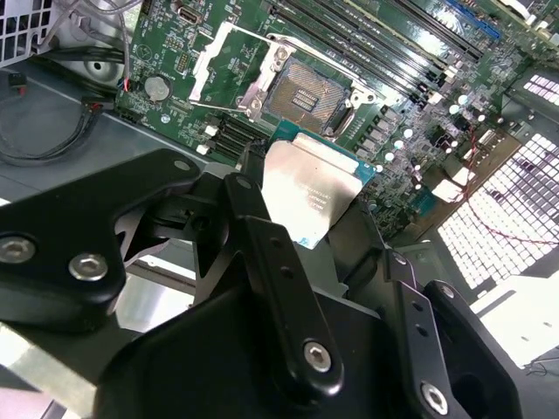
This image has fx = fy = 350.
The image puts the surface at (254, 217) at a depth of 4 in.
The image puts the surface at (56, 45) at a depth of 11 in.
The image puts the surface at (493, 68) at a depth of 11 in.
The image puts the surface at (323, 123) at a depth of 12 in.
